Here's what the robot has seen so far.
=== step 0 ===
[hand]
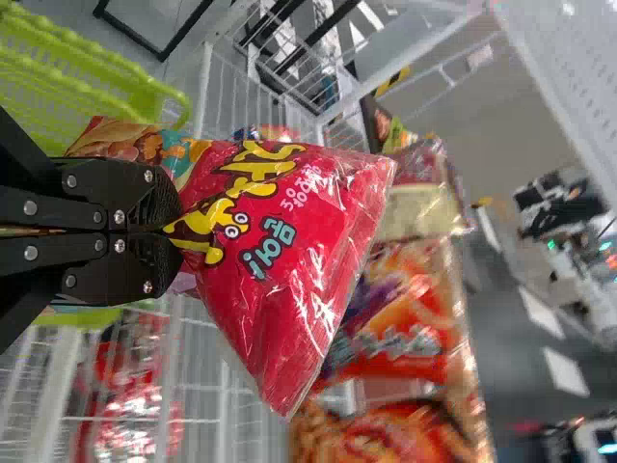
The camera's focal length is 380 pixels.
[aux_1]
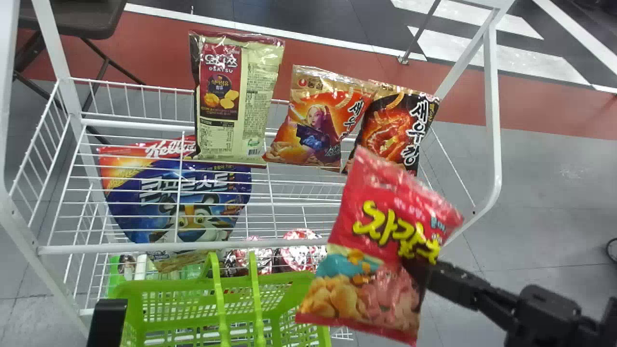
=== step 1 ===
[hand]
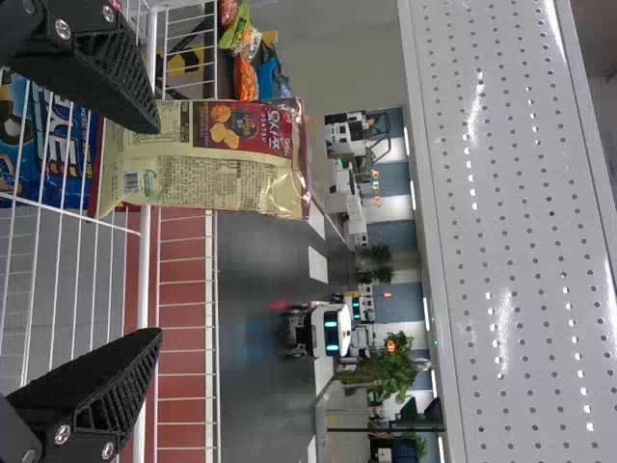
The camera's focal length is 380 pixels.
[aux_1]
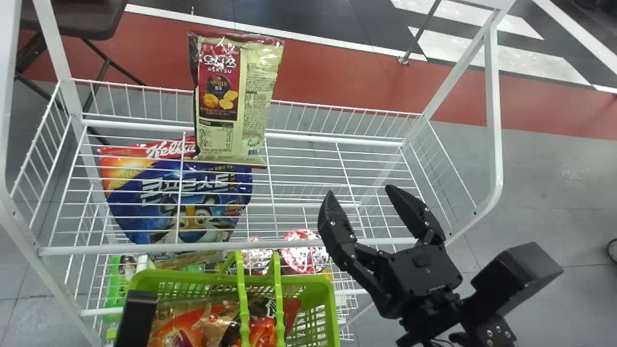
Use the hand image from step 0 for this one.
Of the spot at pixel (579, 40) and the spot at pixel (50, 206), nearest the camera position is the spot at pixel (50, 206).
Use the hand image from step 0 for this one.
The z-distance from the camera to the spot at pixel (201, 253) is 160 mm.
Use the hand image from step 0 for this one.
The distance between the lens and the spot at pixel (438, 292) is 397 mm.
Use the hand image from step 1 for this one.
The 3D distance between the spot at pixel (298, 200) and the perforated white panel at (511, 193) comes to 240 mm.
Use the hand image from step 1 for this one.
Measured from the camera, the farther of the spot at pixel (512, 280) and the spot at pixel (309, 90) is the spot at pixel (309, 90).
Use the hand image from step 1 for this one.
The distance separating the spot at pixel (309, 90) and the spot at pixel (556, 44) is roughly 2047 mm.
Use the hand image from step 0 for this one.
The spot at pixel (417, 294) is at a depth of 401 mm.
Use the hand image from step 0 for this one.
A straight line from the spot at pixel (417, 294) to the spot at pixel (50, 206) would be 358 mm long.
